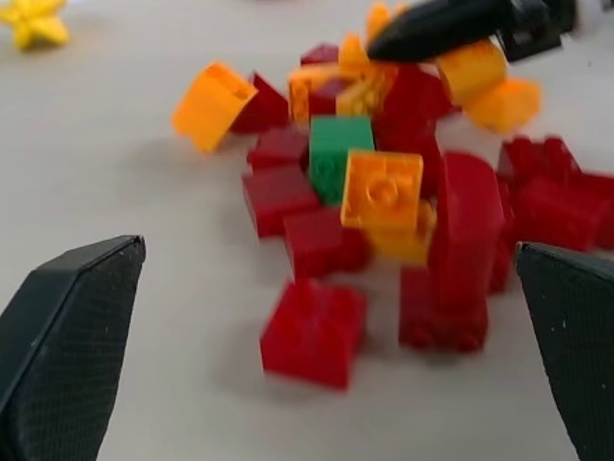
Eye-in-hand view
Say whether the spot at (6,14) is located less than 40 inches from the camera that shot this.
Answer:
yes
Q: distance between the spot at (600,429) and the spot at (500,60)?
Answer:
9.5 inches
Could you estimate how far the spot at (45,0) is from the camera?
Answer:
19.3 inches
